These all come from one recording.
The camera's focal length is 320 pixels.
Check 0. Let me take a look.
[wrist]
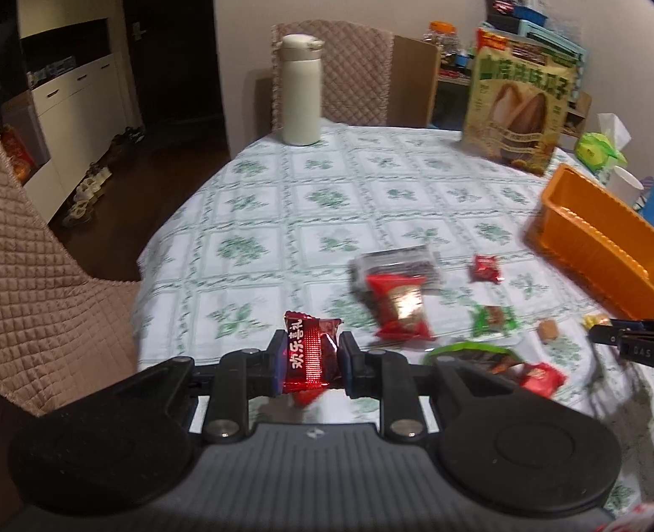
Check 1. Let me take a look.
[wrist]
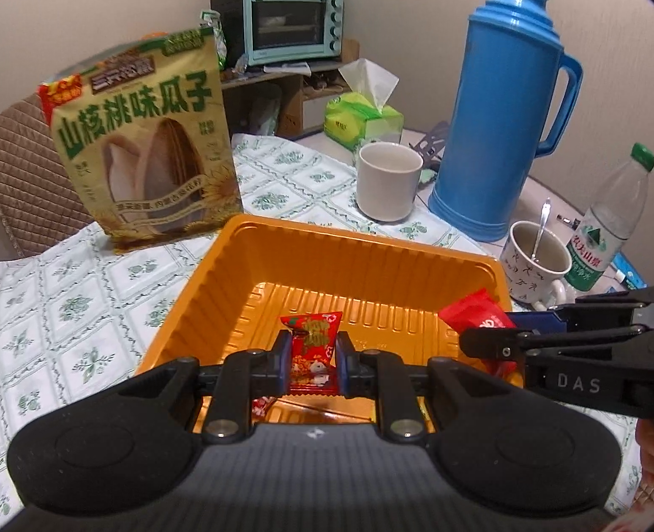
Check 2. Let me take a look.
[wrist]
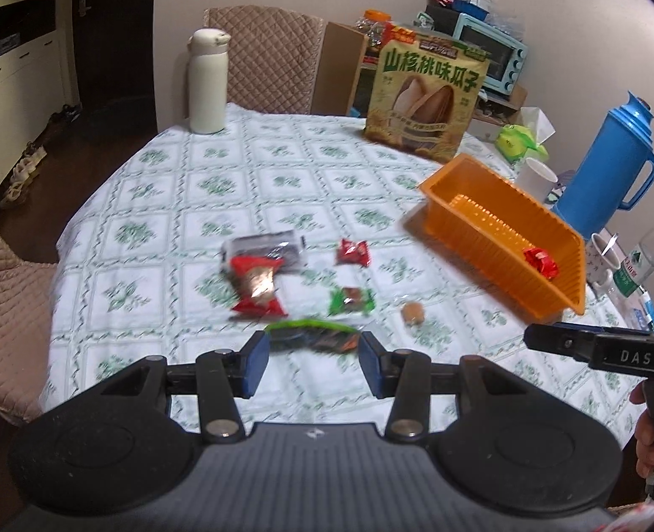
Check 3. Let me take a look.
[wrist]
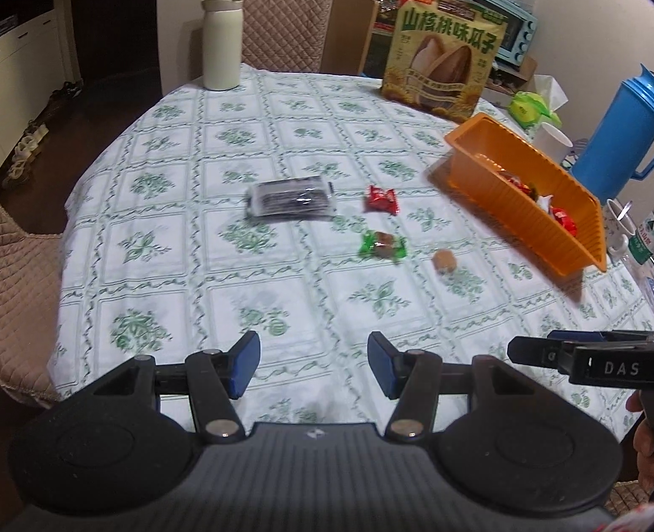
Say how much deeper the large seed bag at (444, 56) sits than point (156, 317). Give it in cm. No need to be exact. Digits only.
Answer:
22
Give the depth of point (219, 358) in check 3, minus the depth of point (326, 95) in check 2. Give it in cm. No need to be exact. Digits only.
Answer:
-106
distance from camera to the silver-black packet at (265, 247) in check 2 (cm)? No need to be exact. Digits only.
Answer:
32
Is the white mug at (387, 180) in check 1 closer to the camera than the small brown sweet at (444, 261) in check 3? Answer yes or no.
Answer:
no
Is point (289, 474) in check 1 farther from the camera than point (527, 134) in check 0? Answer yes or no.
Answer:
no
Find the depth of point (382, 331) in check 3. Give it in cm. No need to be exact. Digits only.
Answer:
26
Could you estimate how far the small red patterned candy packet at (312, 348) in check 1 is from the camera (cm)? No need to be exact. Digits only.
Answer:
14
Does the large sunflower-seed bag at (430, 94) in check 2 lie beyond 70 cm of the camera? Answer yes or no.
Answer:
no
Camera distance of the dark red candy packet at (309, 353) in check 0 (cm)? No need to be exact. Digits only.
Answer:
14
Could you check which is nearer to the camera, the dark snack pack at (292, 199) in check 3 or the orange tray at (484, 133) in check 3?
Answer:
dark snack pack
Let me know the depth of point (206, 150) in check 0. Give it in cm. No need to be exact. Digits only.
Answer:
209
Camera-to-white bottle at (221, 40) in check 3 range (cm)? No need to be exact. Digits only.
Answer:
39
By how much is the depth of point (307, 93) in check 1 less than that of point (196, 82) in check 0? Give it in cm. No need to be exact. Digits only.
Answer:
123
